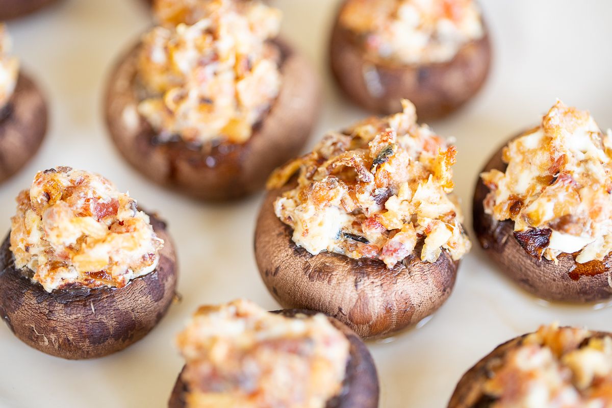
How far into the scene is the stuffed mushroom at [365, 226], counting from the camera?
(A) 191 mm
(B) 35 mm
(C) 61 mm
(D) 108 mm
(A)
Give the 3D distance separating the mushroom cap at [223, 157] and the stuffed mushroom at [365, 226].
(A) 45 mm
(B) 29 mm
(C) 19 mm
(A)
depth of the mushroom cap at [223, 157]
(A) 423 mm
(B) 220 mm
(B)
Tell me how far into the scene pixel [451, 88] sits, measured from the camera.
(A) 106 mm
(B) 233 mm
(B)
